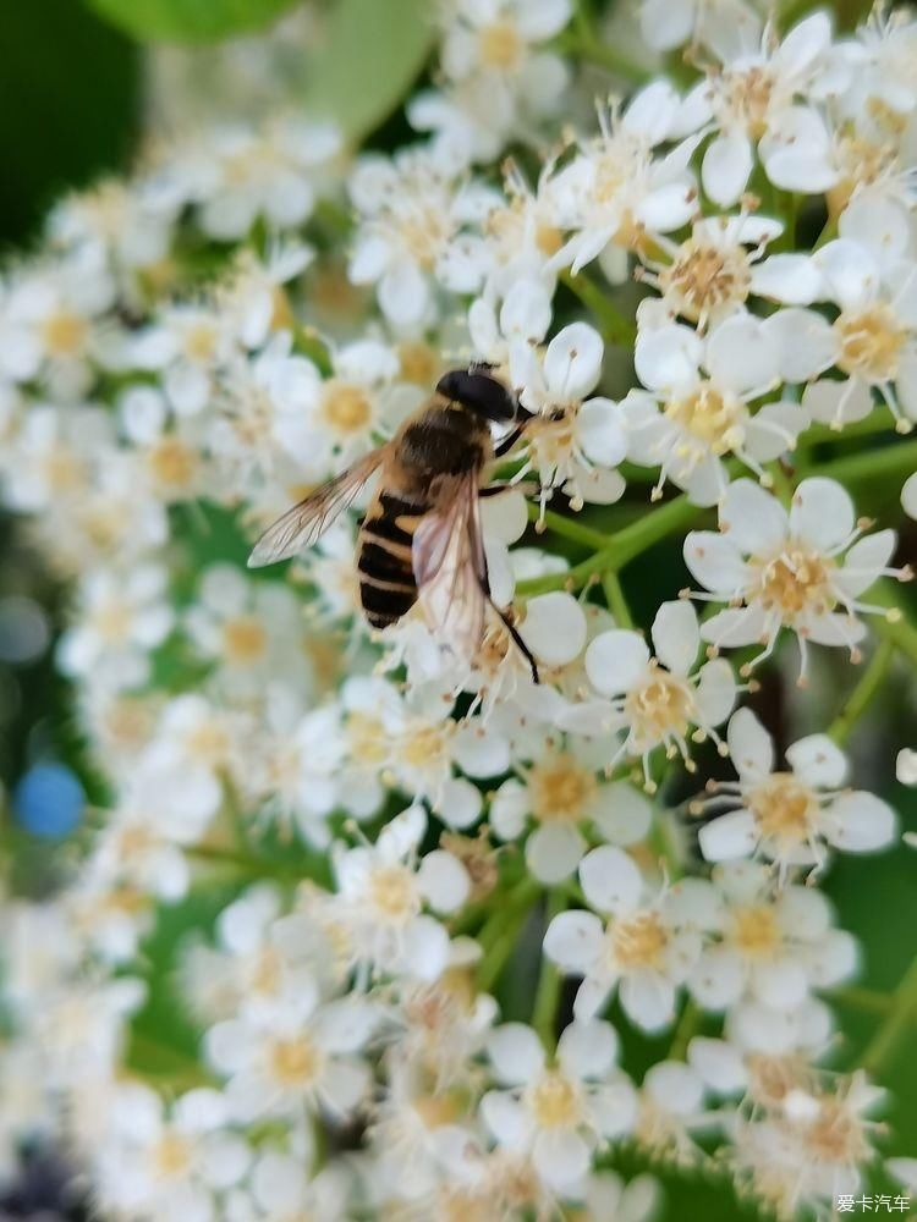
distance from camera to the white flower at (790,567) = 3 in
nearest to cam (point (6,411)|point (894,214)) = point (894,214)
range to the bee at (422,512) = 3 in
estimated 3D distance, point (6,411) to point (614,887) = 2 in
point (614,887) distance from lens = 3 in
